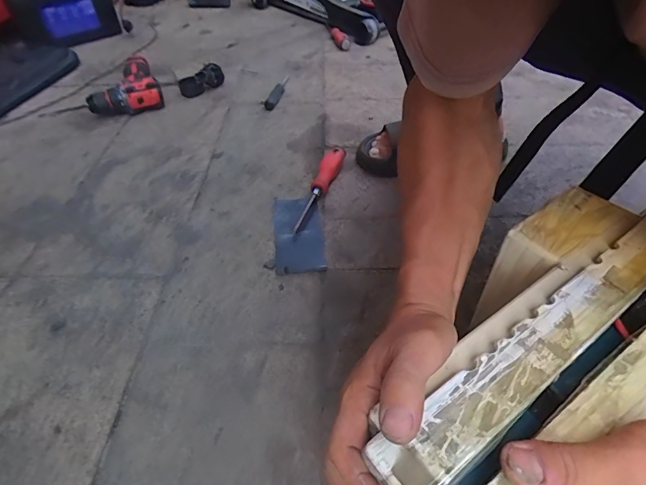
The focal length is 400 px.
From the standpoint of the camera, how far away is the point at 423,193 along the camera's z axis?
12.58 inches

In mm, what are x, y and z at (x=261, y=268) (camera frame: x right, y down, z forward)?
(-81, 34, 533)

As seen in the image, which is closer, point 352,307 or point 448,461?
point 448,461

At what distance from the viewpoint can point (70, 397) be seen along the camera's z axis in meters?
0.407

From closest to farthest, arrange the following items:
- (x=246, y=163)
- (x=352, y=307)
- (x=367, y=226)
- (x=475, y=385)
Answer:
(x=475, y=385) → (x=352, y=307) → (x=367, y=226) → (x=246, y=163)

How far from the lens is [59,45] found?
916mm

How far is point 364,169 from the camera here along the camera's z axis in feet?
2.217

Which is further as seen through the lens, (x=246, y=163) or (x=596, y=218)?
(x=246, y=163)

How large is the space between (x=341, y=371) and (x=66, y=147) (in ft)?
2.108

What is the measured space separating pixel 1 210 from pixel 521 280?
2.344 feet

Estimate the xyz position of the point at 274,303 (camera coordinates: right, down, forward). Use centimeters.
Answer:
(-5.9, 7.4, 49.2)

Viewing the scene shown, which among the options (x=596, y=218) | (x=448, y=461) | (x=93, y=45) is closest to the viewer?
(x=448, y=461)

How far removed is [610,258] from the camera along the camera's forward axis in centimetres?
31.0

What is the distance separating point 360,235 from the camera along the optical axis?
0.574 meters

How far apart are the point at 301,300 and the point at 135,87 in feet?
1.882

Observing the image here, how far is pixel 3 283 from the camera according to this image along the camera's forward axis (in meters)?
0.503

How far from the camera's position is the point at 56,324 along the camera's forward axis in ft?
1.531

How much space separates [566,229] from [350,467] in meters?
0.268

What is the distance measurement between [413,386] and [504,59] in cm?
23.6

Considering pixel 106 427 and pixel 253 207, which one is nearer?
pixel 106 427

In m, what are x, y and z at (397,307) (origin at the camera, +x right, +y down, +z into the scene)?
(0.053, 0.047, 0.289)

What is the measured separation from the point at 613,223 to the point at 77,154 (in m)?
0.783

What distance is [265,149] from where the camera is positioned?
0.739m
